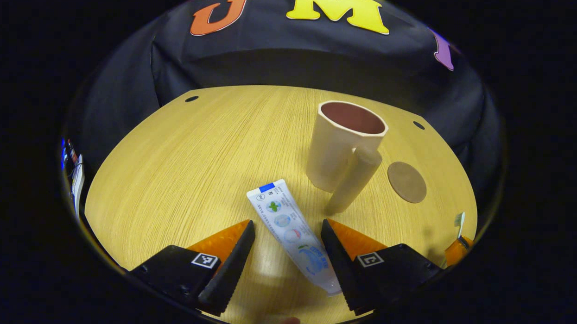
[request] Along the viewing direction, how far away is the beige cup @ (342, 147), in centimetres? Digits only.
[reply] 11.7
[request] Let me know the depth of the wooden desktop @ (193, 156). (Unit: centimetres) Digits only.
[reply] 20.0
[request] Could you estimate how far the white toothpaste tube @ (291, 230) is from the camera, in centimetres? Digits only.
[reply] 12.6
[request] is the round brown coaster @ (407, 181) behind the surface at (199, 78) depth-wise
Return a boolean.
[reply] false
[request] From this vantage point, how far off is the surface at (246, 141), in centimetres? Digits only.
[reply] 22.8
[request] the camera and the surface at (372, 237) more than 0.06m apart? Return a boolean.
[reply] true
